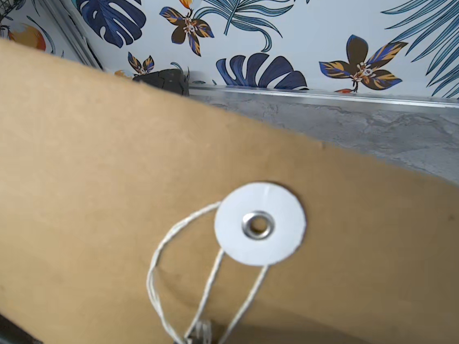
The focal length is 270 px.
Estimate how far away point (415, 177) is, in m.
0.06
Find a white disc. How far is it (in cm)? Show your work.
Position in the image: (261, 200)
Edges: (214, 224), (305, 224)
Span in the image = 305 - 214 = 91 px
Real span ≈ 2.4 cm
Depth = focal length * real span / span in the image = 270 * 2.4 / 91 = 7.1 cm
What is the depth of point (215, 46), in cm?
60.8
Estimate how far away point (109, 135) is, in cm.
7.5
